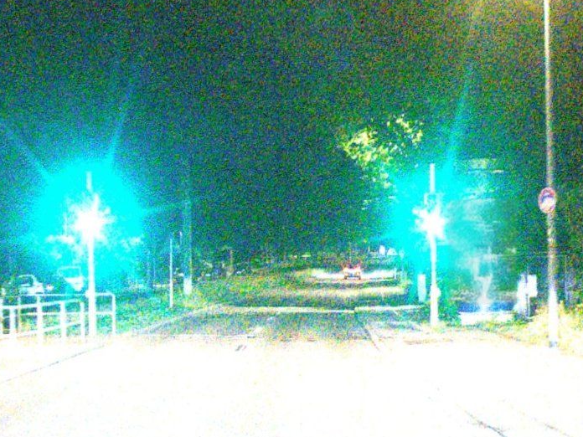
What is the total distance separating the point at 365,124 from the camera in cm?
5213

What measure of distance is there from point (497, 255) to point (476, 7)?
1826cm

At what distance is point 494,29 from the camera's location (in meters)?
51.6

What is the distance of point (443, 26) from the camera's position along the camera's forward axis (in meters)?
53.9

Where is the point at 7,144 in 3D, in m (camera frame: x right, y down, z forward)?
(-13.46, -3.36, 64.50)

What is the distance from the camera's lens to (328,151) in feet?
181

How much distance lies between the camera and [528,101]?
173 ft

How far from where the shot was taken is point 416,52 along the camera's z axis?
52.5m

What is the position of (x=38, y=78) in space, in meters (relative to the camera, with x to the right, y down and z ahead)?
(-12.01, -6.36, 64.64)

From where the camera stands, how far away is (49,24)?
2623 inches

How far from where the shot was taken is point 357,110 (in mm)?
53049

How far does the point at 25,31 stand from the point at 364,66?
62.9 feet

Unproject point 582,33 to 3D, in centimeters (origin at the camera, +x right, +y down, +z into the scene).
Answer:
(1210, -730, 5637)

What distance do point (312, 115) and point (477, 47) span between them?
7.89m

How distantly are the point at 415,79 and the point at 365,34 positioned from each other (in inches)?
163

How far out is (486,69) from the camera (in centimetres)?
5104
